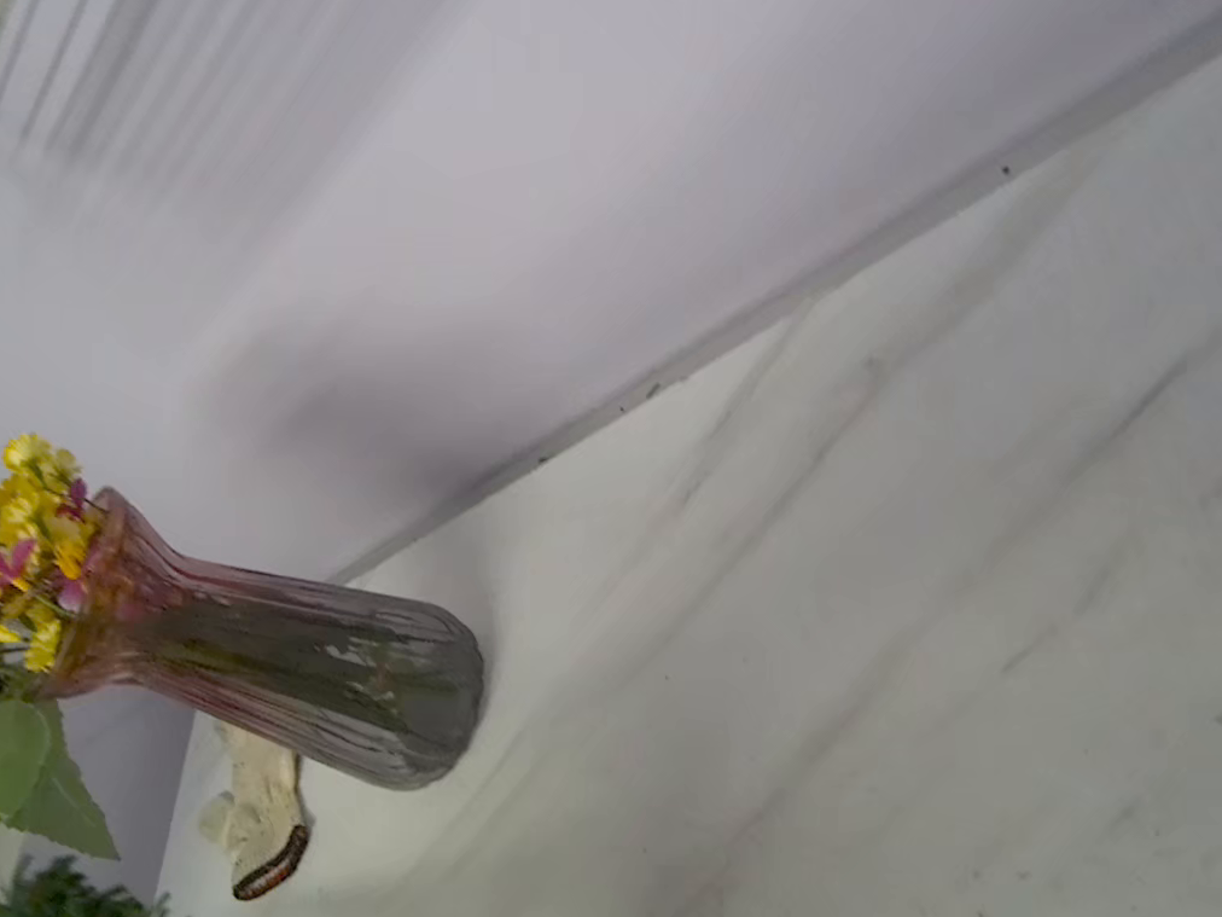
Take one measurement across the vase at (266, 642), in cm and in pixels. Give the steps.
Physical size ≈ 20.6 cm
Edge pixels: (85, 592), (480, 703)
Apparent size = √((480 - 85)² + (703 - 592)²) = 410 px
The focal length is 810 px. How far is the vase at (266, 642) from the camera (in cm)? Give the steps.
Depth = focal length × physical size / apparent size = 810 × 20.6 / 410 = 40.7 cm
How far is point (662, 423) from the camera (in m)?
0.442
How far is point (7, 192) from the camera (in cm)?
39.9
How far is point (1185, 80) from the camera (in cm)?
29.7
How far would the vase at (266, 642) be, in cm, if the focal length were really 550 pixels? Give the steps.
Depth = focal length × physical size / apparent size = 550 × 20.6 / 410 = 27.6 cm
